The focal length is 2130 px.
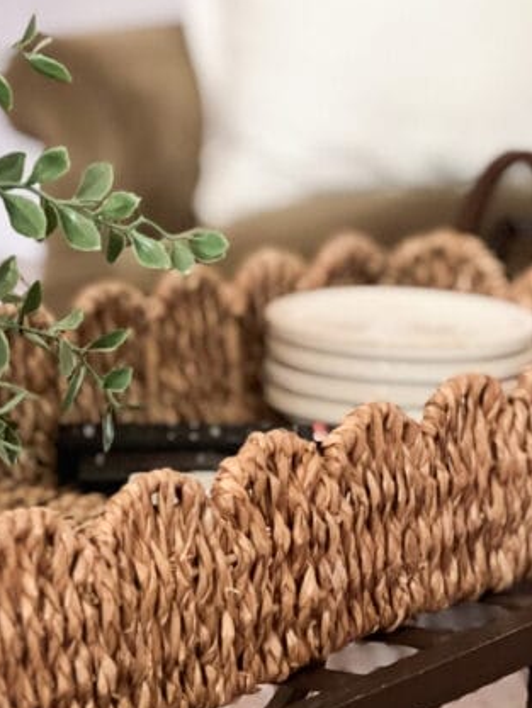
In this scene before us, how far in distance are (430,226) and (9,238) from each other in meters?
2.07

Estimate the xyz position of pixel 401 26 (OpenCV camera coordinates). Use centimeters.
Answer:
(17, -40, 262)

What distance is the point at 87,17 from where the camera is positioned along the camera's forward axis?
181 inches

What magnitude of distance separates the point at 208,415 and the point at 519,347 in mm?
219

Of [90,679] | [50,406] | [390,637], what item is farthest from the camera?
[50,406]

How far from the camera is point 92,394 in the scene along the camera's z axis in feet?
4.36

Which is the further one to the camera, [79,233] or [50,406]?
[50,406]

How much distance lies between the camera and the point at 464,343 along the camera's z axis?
136 centimetres

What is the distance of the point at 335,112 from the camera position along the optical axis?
2.63m

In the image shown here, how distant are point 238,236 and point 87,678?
66.9 inches

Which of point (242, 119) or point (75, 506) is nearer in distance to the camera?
point (75, 506)

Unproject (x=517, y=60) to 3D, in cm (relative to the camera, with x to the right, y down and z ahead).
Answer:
(31, -36, 265)

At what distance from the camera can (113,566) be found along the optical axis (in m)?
0.84

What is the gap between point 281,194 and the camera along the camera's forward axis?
2622mm

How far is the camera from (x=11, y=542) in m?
0.80

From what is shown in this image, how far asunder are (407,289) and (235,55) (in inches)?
47.3

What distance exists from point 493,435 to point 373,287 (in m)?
0.47

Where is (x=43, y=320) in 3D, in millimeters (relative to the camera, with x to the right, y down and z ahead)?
(-123, -19, 1185)

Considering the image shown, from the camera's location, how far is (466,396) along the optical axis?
1.04 metres

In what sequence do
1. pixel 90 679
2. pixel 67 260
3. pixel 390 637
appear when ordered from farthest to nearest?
pixel 67 260, pixel 390 637, pixel 90 679

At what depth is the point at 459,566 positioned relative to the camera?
103 centimetres

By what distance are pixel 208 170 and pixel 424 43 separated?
1.01 ft

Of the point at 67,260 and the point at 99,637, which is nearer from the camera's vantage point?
the point at 99,637
